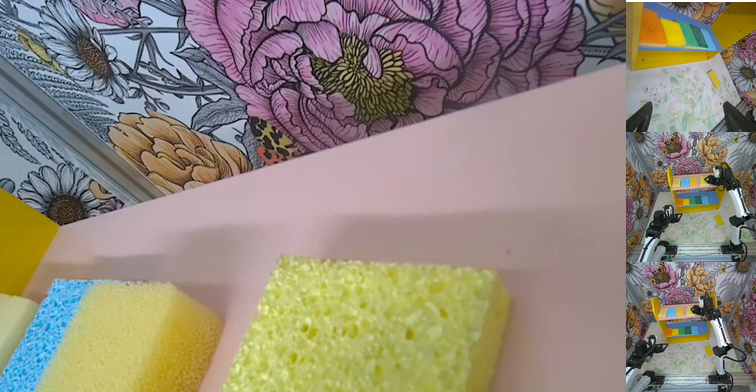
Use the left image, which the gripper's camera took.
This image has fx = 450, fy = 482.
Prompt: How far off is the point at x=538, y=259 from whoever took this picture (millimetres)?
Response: 119 millimetres.

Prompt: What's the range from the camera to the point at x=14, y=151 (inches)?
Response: 26.1 inches.

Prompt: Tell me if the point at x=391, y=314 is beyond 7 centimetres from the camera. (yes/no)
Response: Yes.

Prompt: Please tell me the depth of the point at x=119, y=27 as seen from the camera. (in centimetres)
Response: 51.8 centimetres.

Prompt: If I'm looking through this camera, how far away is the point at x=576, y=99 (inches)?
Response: 5.6 inches.

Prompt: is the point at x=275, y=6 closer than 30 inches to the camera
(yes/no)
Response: Yes.

